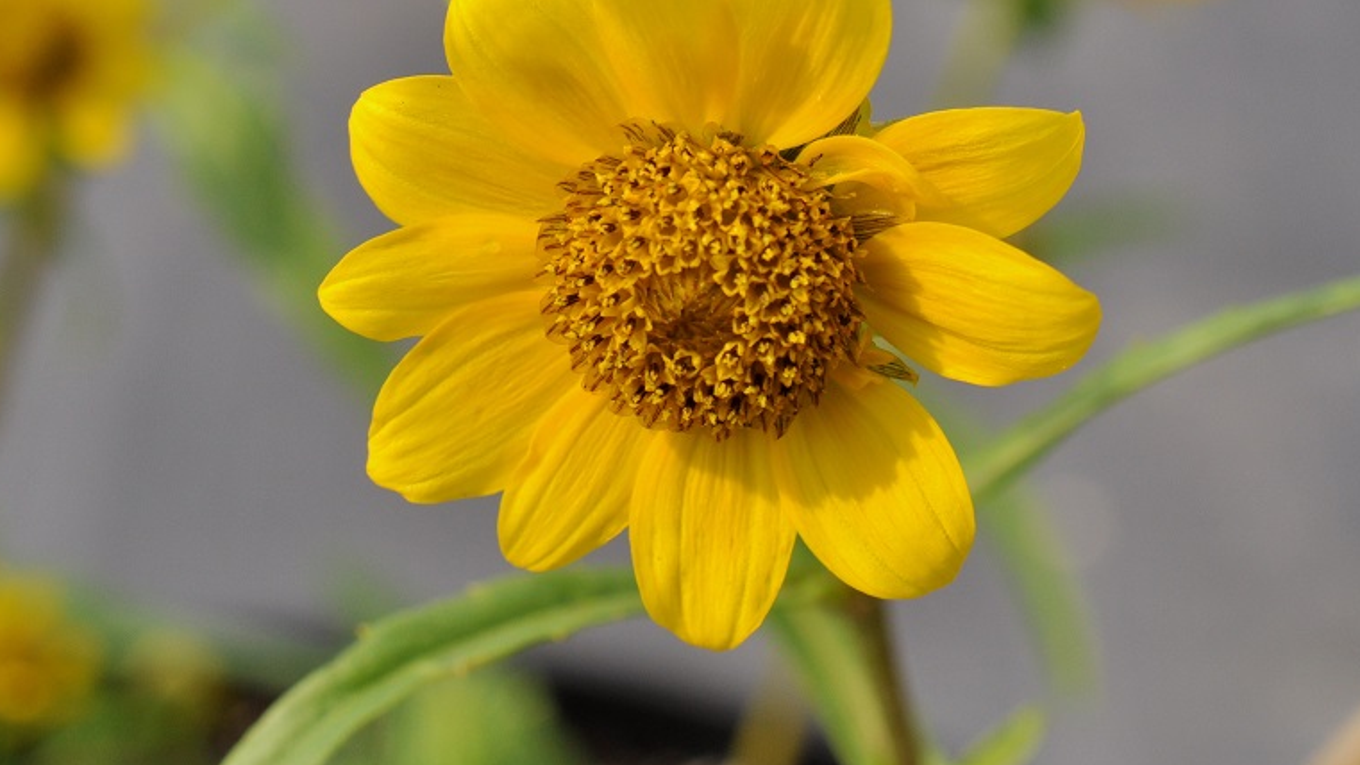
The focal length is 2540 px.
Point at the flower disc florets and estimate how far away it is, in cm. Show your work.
Location: (701, 283)
Endpoints: (567, 202), (851, 358)
Apparent size = √((851 - 567)² + (358 - 202)²) = 324 px
True size ≈ 1.8 cm
Distance = focal length · true size / apparent size = 2540 · 1.8 / 324 = 14.1 cm
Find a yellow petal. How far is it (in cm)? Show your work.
Location: (973, 304)
Endpoints: (860, 269), (1092, 342)
Apparent size = √((1092 - 860)² + (342 - 269)²) = 243 px
True size ≈ 1.3 cm
Distance = focal length · true size / apparent size = 2540 · 1.3 / 243 = 13.6 cm
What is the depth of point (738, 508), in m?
0.142
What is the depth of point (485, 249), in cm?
14.3
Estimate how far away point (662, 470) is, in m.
0.143
